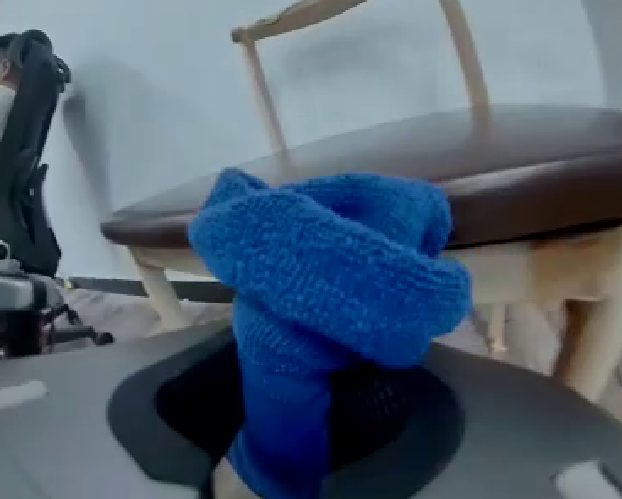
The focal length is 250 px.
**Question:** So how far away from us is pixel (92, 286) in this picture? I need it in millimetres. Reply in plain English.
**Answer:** Somewhere near 1147 mm.

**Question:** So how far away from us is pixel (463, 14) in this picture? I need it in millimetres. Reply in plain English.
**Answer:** Somewhere near 219 mm.

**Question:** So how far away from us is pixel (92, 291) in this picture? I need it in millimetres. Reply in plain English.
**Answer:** Somewhere near 1145 mm.

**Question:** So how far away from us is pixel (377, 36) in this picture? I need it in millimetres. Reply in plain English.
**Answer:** Somewhere near 386 mm.

